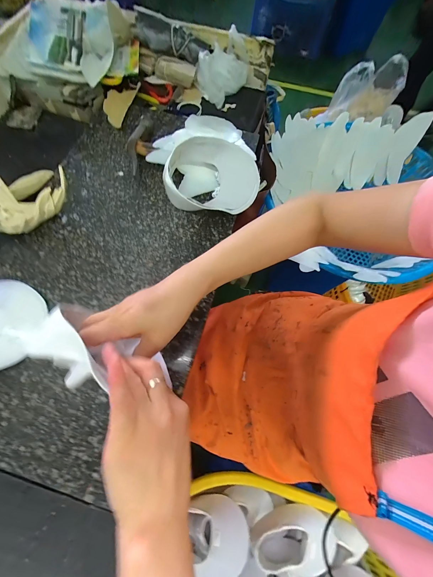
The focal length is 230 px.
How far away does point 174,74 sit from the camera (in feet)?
1.688

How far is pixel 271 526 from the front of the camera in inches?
18.25

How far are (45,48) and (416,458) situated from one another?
80.3 cm

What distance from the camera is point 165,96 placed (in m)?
0.524

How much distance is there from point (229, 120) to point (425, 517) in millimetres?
614

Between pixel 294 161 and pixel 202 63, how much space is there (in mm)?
382

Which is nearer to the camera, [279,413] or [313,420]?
[313,420]

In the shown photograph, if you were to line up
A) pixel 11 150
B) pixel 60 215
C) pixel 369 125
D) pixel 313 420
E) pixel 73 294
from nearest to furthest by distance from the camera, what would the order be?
pixel 313 420 < pixel 73 294 < pixel 60 215 < pixel 11 150 < pixel 369 125

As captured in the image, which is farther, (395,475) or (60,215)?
(60,215)

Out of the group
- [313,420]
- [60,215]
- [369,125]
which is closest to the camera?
[313,420]

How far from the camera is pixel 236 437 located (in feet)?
1.332

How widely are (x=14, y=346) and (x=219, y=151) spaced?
1.388ft

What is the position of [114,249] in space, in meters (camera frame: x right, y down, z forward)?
(-0.167, -0.064, 0.379)

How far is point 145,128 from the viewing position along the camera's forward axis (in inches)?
17.47

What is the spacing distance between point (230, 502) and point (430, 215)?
588 millimetres

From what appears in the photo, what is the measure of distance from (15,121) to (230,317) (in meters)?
0.598

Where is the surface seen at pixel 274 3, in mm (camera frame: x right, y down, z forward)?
(344, -1700, 1381)

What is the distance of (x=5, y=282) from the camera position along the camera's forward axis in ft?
1.097

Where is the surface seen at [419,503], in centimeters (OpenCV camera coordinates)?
(13.4, 14.2, 15.3)

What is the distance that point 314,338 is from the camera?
12.42 inches

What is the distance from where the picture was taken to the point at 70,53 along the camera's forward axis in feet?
1.493

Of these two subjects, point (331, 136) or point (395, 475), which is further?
point (331, 136)

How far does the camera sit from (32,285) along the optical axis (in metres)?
0.350
